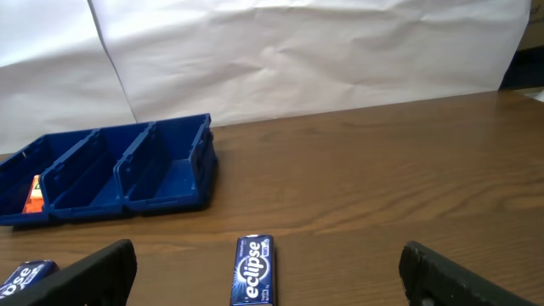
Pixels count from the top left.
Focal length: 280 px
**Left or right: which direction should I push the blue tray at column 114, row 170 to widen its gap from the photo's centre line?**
Left

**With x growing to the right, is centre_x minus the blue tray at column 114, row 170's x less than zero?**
No

